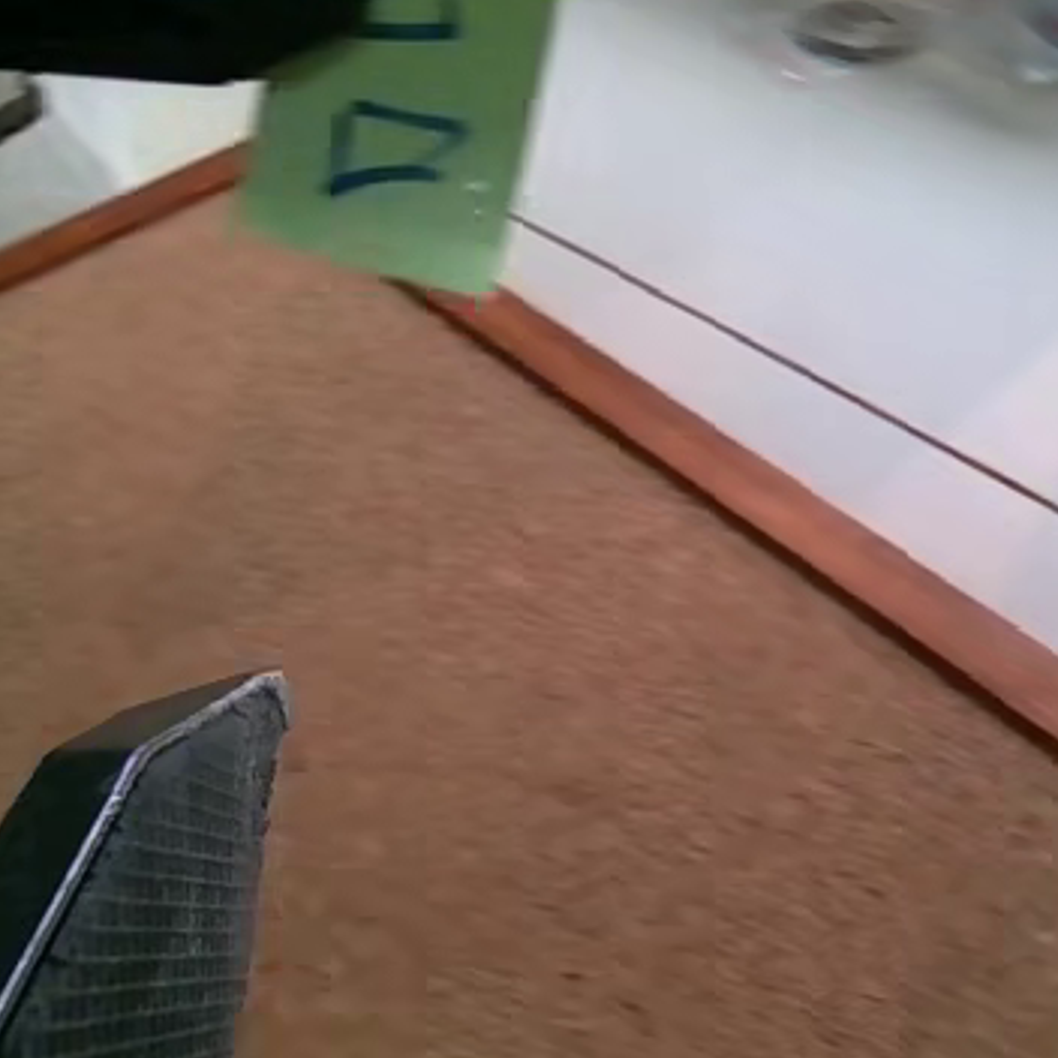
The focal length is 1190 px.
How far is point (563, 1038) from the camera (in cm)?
19.8
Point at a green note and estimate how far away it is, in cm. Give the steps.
Position in the image: (389, 148)
Edge pixels: (292, 69), (530, 104)
Size in pixels = sqrt((530 - 292)^2 + (104 - 69)^2) = 241 px
Physical size ≈ 4.3 cm
Distance from the camera = focal length * physical size / size in pixels = 1190 * 4.3 / 241 = 21.2 cm
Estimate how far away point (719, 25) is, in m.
0.415
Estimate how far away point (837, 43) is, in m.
0.398
